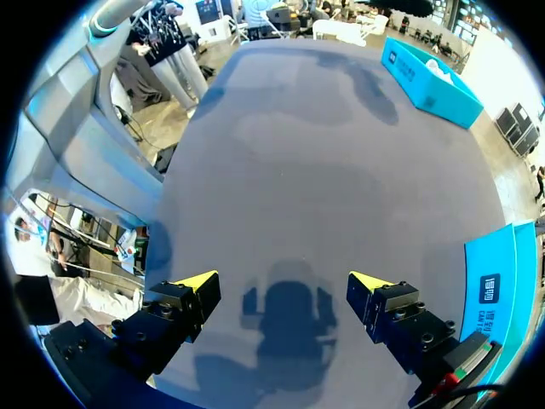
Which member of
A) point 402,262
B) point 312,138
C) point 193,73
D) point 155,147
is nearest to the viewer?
point 402,262

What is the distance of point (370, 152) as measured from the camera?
31.0cm

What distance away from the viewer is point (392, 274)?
230mm

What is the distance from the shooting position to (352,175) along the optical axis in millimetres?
294

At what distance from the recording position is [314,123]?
0.34m

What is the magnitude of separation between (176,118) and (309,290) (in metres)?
2.12

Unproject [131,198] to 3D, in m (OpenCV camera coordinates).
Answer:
(-0.564, -0.040, 0.481)

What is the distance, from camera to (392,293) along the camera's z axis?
66 millimetres

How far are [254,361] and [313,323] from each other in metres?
0.11

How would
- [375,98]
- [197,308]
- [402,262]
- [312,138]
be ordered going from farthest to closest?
[375,98] > [312,138] > [402,262] > [197,308]

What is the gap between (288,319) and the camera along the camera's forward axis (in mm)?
220

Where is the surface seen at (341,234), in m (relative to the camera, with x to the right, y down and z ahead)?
(0.087, 0.038, 0.259)

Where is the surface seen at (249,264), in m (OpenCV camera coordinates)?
(-0.051, 0.081, 0.252)

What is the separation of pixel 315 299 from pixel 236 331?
128 mm

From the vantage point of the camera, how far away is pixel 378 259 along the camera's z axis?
0.792 ft

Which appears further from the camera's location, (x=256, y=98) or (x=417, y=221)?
(x=256, y=98)

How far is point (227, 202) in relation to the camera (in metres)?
0.29

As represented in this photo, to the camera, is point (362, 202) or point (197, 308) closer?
point (197, 308)

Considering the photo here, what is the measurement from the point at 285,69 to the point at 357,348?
711 millimetres

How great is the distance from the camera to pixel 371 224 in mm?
261

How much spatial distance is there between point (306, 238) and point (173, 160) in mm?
328

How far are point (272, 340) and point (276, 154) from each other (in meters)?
0.31

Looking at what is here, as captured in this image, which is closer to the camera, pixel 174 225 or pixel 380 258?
pixel 380 258
